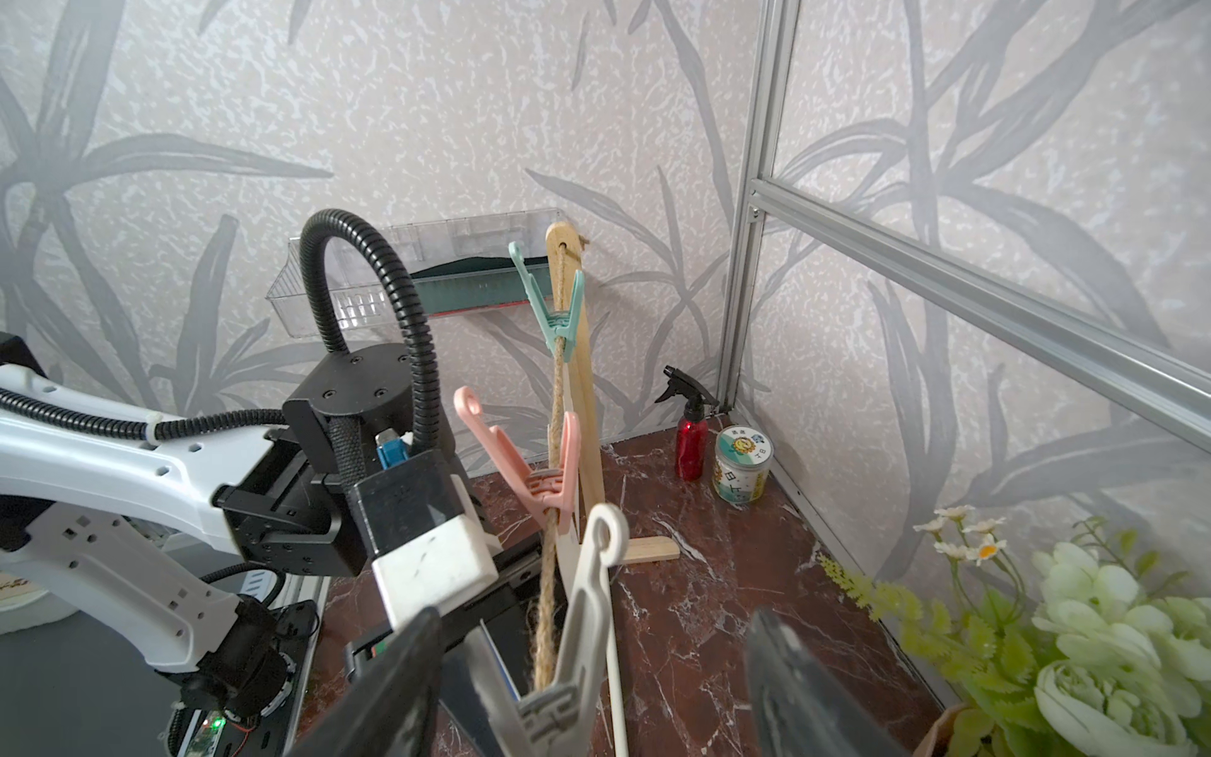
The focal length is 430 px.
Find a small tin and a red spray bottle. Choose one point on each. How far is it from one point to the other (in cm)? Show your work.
Small tin: pixel (742, 445), depth ≈ 65.3 cm
Red spray bottle: pixel (691, 429), depth ≈ 66.3 cm
Offset in the image plane ≈ 7.8 cm
Depth offset = 66.3 − 65.3 = 1.0 cm
Distance = √(offset in the image plane² + depth offset²) = √(7.8² + 1.0²) = 7.9 cm
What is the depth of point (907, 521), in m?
0.519
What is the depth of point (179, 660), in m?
0.404
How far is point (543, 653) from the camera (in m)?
0.173
